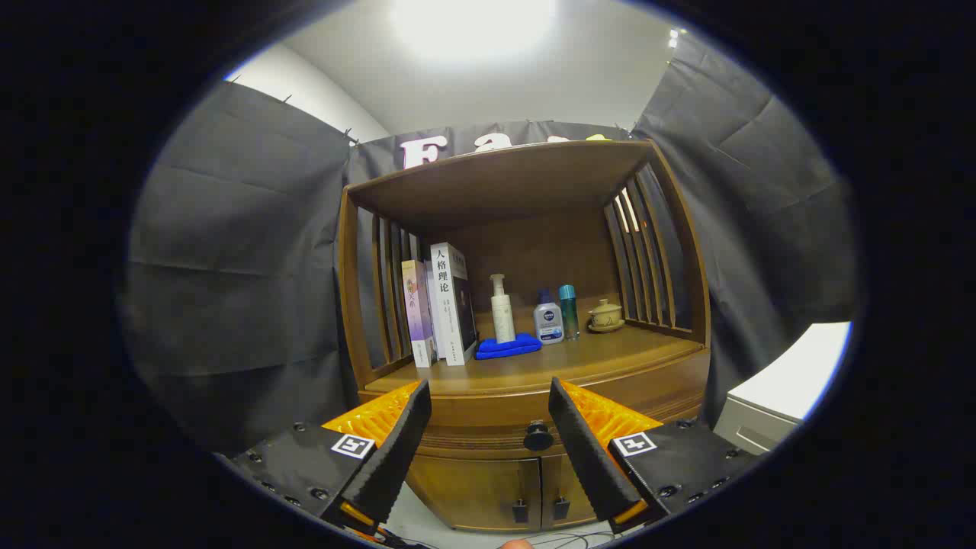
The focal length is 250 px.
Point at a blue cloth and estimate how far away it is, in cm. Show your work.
Pixel: (492, 349)
Opposite edges: (476, 351), (539, 340)
Size in the image = sqrt((539 - 476)**2 + (351 - 340)**2) = 64 px
Physical size ~ 12.9 cm
Distance from the camera = focal length * physical size / size in the image = 250 * 12.9 / 64 = 50.4 cm
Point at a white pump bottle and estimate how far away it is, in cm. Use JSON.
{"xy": [499, 300], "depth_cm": 56.0}
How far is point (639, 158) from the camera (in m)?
0.351
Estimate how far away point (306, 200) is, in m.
0.779
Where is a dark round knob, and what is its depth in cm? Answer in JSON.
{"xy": [537, 441], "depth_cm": 25.0}
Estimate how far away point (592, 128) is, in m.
1.181
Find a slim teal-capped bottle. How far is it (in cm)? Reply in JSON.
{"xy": [567, 292], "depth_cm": 55.4}
